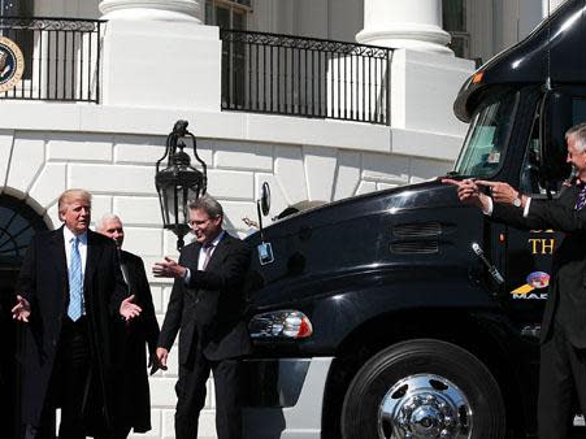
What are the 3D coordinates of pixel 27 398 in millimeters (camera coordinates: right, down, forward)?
(-1823, 1229, 11933)

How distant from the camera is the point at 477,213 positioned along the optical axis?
12.4 metres

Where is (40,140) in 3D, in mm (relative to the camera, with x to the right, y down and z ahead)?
(-2937, -916, 20215)

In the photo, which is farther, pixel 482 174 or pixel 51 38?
pixel 51 38

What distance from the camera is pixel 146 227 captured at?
66.9ft

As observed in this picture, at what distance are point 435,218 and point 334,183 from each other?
896 cm

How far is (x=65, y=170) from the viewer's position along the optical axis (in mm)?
20226

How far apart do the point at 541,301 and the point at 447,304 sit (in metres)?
0.70

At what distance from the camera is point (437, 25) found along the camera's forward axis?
2293 centimetres

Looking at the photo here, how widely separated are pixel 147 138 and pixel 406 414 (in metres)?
9.15

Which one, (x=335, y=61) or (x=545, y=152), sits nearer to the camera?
(x=545, y=152)

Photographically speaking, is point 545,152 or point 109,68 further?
point 109,68

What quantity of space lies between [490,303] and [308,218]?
153 cm

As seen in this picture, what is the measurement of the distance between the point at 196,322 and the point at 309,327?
96cm

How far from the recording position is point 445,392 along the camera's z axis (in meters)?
11.9

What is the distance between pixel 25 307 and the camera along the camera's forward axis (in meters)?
11.7

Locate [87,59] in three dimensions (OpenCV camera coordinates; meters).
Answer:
(-2.48, -1.94, 20.97)

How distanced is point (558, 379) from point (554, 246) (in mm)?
1568

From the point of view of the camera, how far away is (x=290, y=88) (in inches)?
891

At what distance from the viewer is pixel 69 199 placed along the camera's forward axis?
39.6 feet

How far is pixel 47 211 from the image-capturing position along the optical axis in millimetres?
20214
